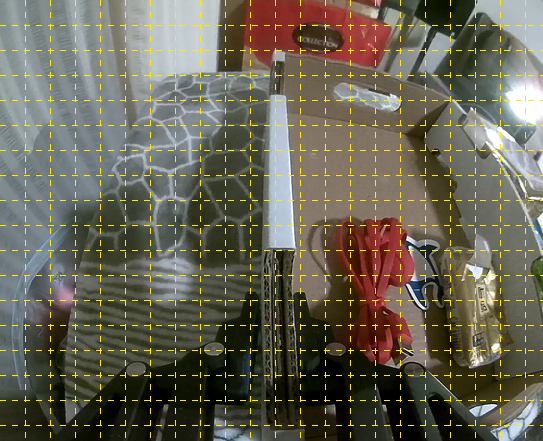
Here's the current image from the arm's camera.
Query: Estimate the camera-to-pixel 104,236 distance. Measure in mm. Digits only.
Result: 139
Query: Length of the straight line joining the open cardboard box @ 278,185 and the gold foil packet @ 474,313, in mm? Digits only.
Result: 135
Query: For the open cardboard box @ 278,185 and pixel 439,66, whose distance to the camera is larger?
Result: pixel 439,66
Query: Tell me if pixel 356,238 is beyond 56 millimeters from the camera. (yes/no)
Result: Yes
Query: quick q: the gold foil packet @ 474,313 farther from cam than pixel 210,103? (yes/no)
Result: No
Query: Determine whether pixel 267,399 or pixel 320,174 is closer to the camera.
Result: pixel 267,399
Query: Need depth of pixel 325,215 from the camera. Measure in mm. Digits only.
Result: 160
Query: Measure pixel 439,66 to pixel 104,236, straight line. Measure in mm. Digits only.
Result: 1303
